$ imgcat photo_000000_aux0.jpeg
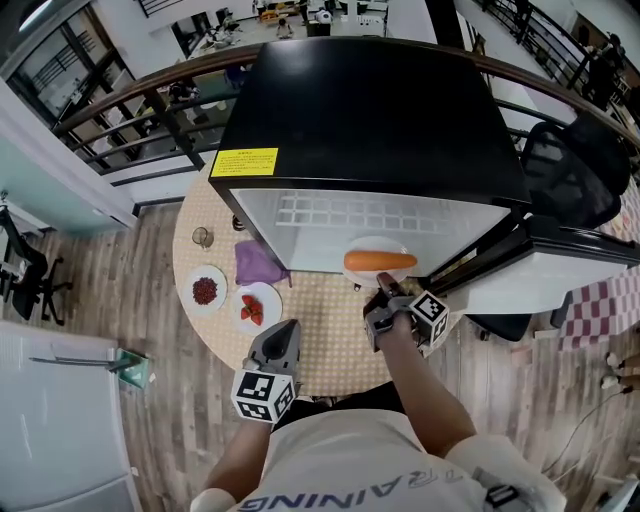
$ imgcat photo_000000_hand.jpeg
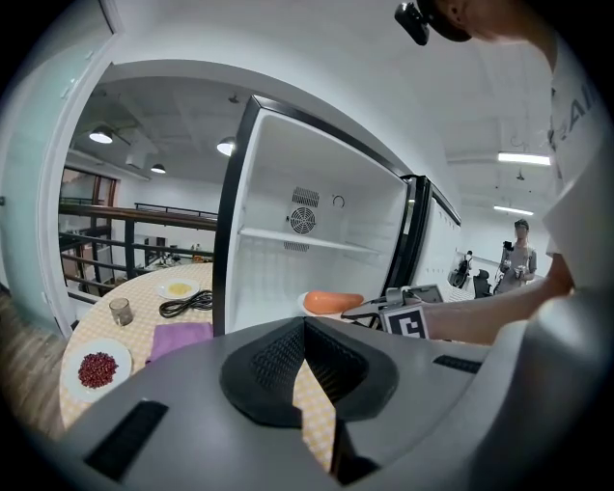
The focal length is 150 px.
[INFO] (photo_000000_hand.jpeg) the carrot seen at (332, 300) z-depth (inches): 12.2
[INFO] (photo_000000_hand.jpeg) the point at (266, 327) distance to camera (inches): 3.4
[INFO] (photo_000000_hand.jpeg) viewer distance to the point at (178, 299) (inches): 12.4
